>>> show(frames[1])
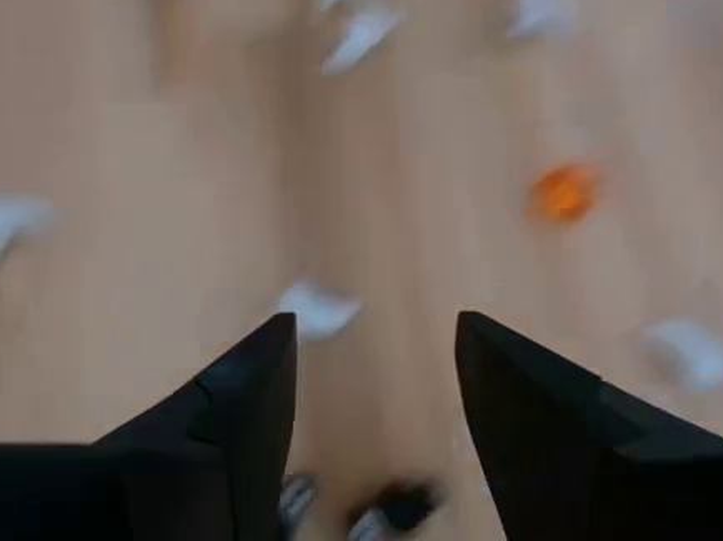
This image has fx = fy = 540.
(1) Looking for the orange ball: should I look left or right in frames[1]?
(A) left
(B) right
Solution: (B) right
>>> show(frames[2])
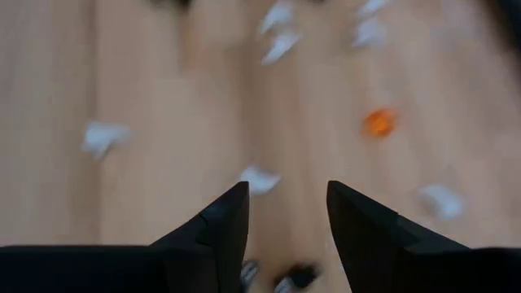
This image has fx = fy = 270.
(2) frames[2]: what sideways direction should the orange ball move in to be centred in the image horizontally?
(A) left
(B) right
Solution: (A) left
